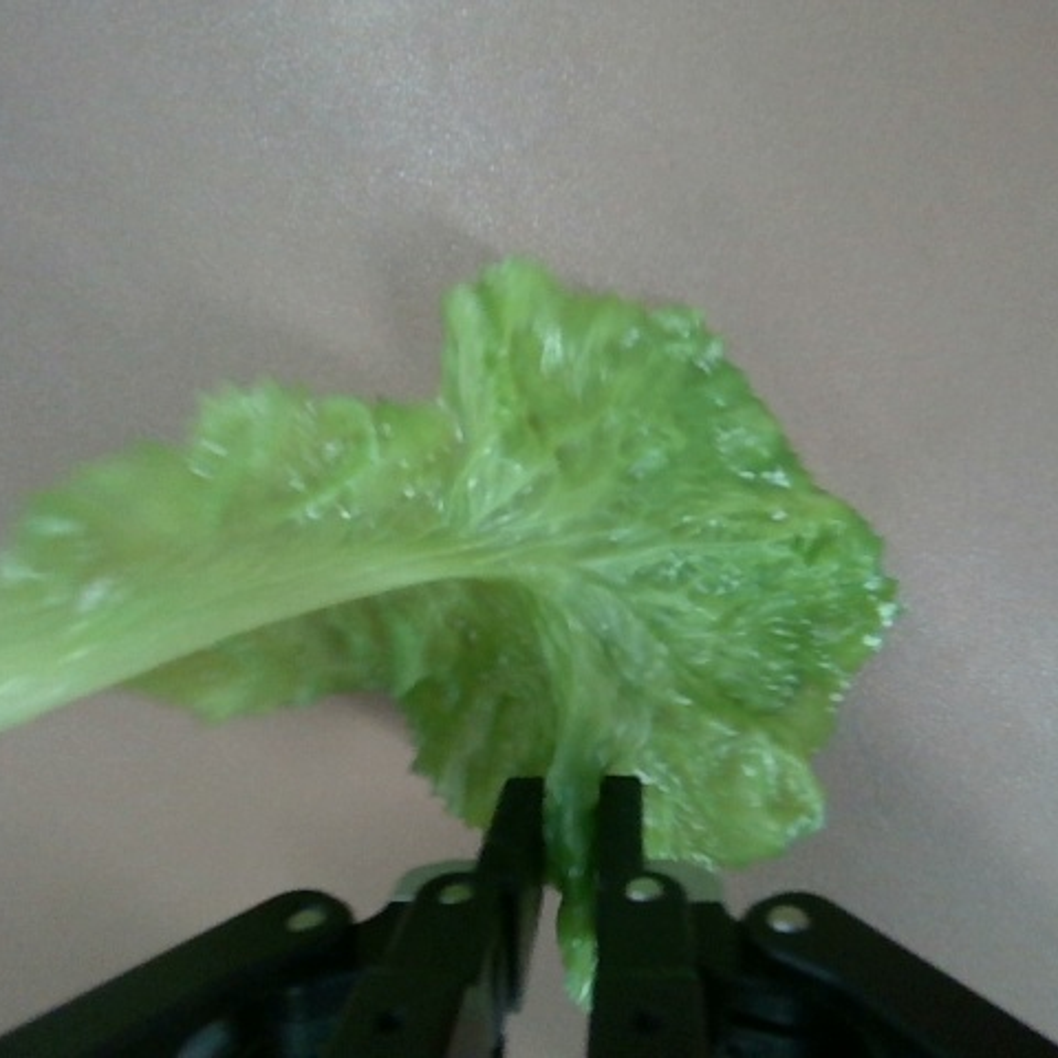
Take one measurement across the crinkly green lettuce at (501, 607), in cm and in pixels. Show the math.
Real size ~ 14.5 cm
Edge pixels: (106, 461), (830, 728)
Size in pixels = sqrt((830 - 106)**2 + (728 - 461)**2) = 772 px
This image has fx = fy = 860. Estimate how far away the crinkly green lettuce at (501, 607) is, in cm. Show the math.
Depth = focal length * real size / size in pixels = 860 * 14.5 / 772 = 16.2 cm
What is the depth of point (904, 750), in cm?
20.0
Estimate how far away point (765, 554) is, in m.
0.159
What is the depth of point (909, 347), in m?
0.184
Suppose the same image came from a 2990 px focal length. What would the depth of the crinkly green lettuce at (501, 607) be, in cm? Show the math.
Depth = focal length * real size / size in pixels = 2990 * 14.5 / 772 = 56.2 cm
